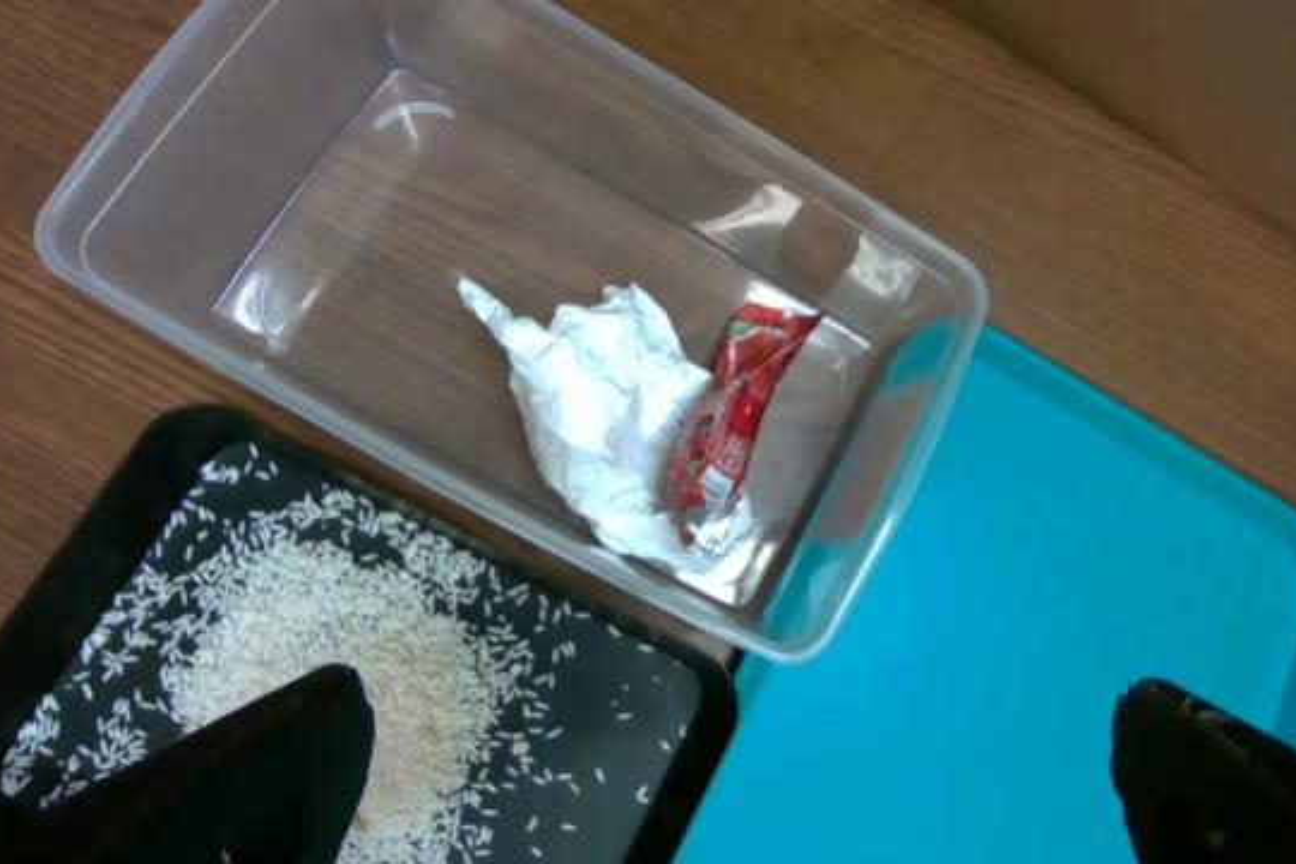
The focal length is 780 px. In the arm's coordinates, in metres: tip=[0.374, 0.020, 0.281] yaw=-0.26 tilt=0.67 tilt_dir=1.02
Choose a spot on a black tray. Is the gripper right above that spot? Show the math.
Black tray: pixel (20, 668)
Where the gripper would land: (611, 612)
Error right in the picture ≈ -0.236 m
Error up in the picture ≈ -0.023 m
Picture right, in the arm's axes = (cos(yaw), sin(yaw)) = (cos(-0.26), sin(-0.26)) = (0.966, -0.257)
Picture up, in the arm's axes = (-sin(yaw), cos(yaw)) = (0.257, 0.966)
Move = error right * picture right + error up * picture up = -0.236 * (0.966, -0.257) + (-0.023) * (0.257, 0.966) = (-0.234, 0.038) m
New position = tip + move = (0.374, 0.020) + (-0.234, 0.038) = (0.140, 0.058) m
Length of the move = sqrt((-0.234)^2 + 0.038^2) = 0.237 m
Lined up (within 0.02 m)? 0.237 >= 0.02, so no
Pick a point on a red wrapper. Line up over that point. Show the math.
Red wrapper: pixel (769, 332)
Where the gripper would land: (611, 612)
Error right in the picture ≈ 0.072 m
Error up in the picture ≈ 0.138 m
Picture right, in the arm's axes = (cos(yaw), sin(yaw)) = (cos(-0.26), sin(-0.26)) = (0.966, -0.257)
Picture up, in the arm's axes = (-sin(yaw), cos(yaw)) = (0.257, 0.966)
Move = error right * picture right + error up * picture up = 0.072 * (0.966, -0.257) + 0.138 * (0.257, 0.966) = (0.105, 0.115) m
New position = tip + move = (0.374, 0.020) + (0.105, 0.115) = (0.479, 0.135) m
Length of the move = sqrt(0.105^2 + 0.115^2) = 0.156 m
Lined up before moving (within 0.02 m)? 0.156 >= 0.02, so no
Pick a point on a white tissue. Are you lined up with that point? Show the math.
White tissue: pixel (608, 385)
Where the gripper would land: (611, 612)
Error right in the picture ≈ -0.008 m
Error up in the picture ≈ 0.099 m
Picture right, in the arm's axes = (cos(yaw), sin(yaw)) = (cos(-0.26), sin(-0.26)) = (0.966, -0.257)
Picture up, in the arm's axes = (-sin(yaw), cos(yaw)) = (0.257, 0.966)
Move = error right * picture right + error up * picture up = -0.008 * (0.966, -0.257) + 0.099 * (0.257, 0.966) = (0.018, 0.098) m
New position = tip + move = (0.374, 0.020) + (0.018, 0.098) = (0.392, 0.118) m
Length of the move = sqrt(0.018^2 + 0.098^2) = 0.100 m
Lined up (within 0.02 m)? 0.100 >= 0.02, so no
